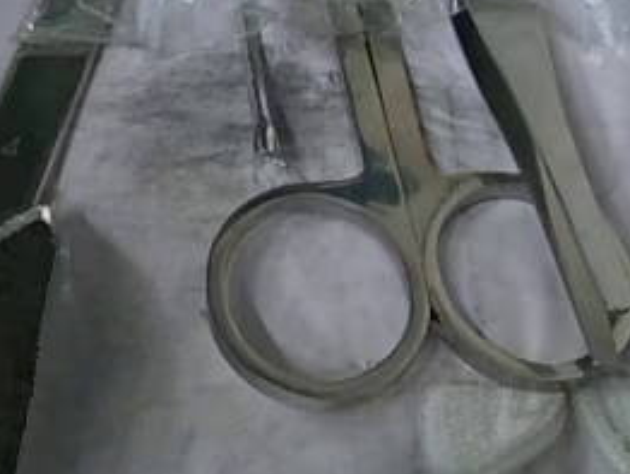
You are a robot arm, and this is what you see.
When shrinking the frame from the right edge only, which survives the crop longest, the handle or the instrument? the handle
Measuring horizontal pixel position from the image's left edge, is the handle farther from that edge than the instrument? no
